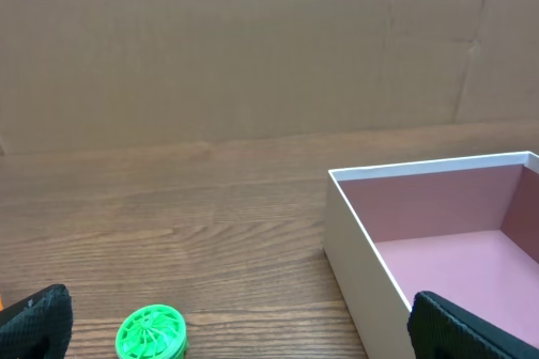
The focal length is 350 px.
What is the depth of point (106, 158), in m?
0.569
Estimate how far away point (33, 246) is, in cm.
38.3
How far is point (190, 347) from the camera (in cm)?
26.6
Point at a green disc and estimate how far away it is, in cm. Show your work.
Location: (152, 332)
Endpoints: (117, 337), (185, 337)
Span in the image = 185 - 117 = 68 px
Actual span ≈ 5.0 cm
Distance = focal length * actual span / span in the image = 350 * 5.0 / 68 = 25.7 cm
